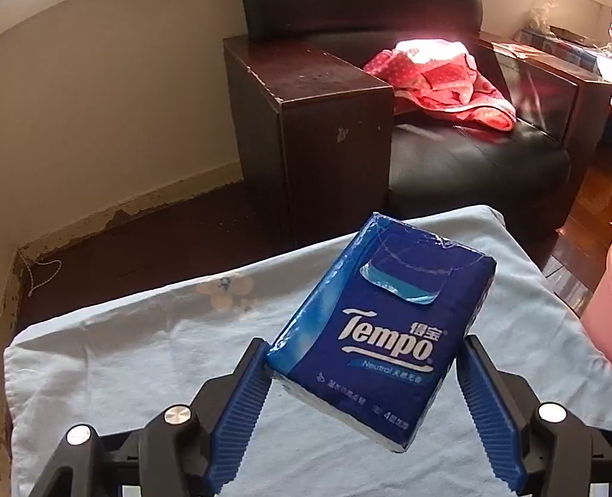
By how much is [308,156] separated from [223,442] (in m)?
0.497

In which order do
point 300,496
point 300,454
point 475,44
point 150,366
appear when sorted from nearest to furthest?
1. point 300,496
2. point 300,454
3. point 150,366
4. point 475,44

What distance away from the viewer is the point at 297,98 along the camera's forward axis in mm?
487

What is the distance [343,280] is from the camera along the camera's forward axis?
12.4 centimetres

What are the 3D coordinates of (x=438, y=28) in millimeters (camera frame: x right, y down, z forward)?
(396, -711, 956)

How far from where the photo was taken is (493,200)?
70.7 centimetres

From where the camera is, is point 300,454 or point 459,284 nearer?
point 459,284

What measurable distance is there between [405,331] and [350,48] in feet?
3.165

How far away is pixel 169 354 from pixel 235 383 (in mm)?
213

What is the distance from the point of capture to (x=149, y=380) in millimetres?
264

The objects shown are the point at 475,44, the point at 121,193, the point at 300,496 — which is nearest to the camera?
the point at 300,496

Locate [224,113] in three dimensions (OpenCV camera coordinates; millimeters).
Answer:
(-289, -454, 1164)

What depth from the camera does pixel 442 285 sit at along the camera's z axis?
4.47 inches

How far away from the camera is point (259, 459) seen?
21.6 centimetres

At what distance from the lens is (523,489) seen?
5.5cm

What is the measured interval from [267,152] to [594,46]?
67.67 inches

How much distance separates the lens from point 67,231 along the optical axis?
1.164m

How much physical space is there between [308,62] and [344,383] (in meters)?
0.680

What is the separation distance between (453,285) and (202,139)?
1.228 m

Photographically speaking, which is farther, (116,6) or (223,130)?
(223,130)

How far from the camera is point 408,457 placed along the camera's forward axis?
8.13 inches

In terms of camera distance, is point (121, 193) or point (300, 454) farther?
point (121, 193)

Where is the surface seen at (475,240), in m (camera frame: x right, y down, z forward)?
(0.168, -0.008, 0.335)
